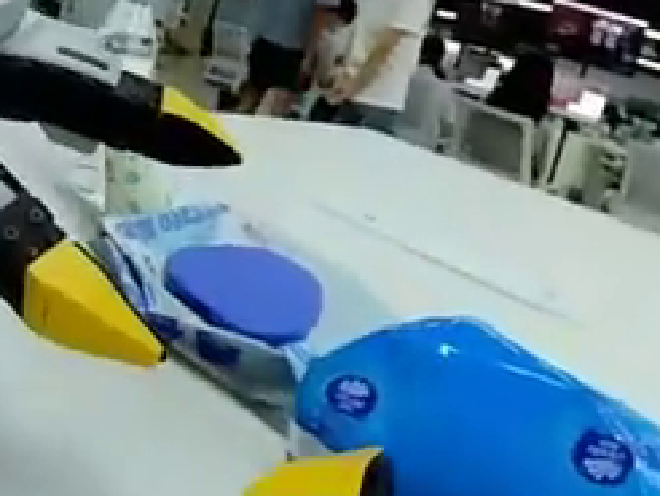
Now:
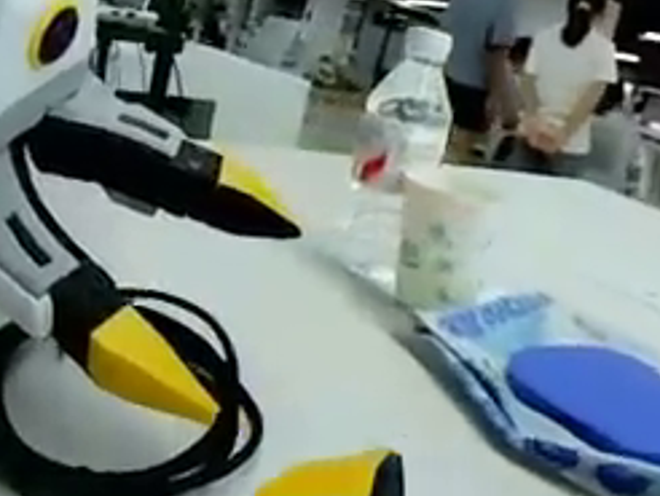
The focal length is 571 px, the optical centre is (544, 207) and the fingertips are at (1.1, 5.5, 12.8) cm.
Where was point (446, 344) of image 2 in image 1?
[116, 243]
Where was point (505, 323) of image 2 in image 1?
[180, 229]
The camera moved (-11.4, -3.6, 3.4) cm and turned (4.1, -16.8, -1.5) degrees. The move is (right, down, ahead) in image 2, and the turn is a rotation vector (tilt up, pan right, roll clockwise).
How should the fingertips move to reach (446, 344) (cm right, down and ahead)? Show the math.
Match in image 1: (116, 243)
Lens distortion: too large to triangulate
Estimated depth ≈ 29.1 cm
Right of the camera ≈ -5.1 cm
Down from the camera ≈ 7.2 cm
From the fingertips = (right, down, depth) - fingertips = (-5.1, 7.2, 29.1) - (1.1, 5.5, 12.8) = (-6.2, 1.7, 16.3) cm
Between the fingers? no
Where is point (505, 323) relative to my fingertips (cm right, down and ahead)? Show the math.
Match in image 1: (180, 229)
Lens distortion: too large to triangulate
Estimated depth ≈ 33.6 cm
Right of the camera = (x - centre x) × depth / focal length = (505 - 544) × 33.6 / 571 = -2.3 cm
Down from the camera = (y - centre y) × depth / focal length = (323 - 207) × 33.6 / 571 = 6.8 cm
From the fingertips = (right, down, depth) - fingertips = (-2.3, 6.8, 33.6) - (1.1, 5.5, 12.8) = (-3.4, 1.3, 20.8) cm
Between the fingers? no
